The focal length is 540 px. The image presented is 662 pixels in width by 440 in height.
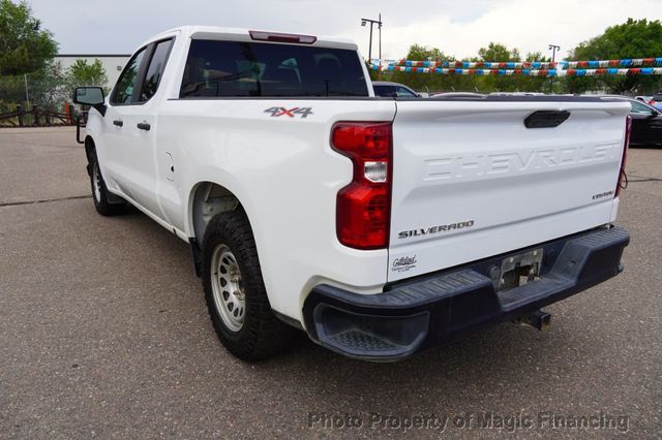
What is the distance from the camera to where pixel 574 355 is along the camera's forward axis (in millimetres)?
3238

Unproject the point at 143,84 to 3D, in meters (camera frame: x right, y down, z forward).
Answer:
(-1.52, -1.10, 4.37)

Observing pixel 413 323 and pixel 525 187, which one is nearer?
pixel 413 323

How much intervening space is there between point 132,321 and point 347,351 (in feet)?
6.67

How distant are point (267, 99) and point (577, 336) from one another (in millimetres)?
2475

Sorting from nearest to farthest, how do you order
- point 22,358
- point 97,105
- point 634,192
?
point 22,358, point 97,105, point 634,192

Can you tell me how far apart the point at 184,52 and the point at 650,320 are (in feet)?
12.2

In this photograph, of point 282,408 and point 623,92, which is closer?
point 282,408

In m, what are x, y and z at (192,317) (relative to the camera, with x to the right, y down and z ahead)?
(-0.95, 0.67, 3.71)

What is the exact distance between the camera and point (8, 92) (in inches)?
1078

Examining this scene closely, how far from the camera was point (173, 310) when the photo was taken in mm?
3826

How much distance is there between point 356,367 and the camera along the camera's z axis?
10.1 feet

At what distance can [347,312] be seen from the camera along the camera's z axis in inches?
85.3

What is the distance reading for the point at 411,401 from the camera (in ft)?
9.05

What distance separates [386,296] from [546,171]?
114cm

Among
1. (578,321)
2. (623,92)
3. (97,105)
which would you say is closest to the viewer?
(578,321)

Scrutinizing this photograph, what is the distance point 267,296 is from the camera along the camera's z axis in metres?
2.65

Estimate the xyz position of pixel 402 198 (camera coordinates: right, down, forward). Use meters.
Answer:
(0.29, -0.08, 2.16)

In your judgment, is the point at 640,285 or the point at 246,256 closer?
the point at 246,256

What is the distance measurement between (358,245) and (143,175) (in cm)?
270

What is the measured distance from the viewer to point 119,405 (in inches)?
106

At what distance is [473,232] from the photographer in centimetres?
246

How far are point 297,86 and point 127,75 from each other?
1805 mm
